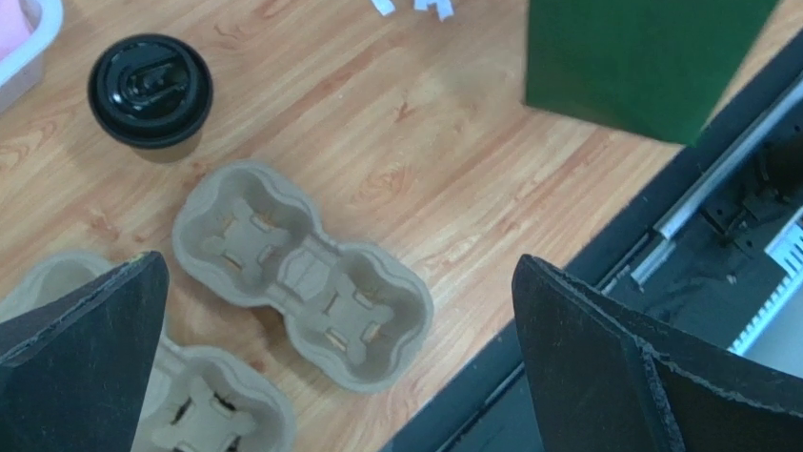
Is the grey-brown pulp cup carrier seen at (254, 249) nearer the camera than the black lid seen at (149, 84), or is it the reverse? The black lid
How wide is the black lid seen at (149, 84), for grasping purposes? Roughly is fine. 86mm
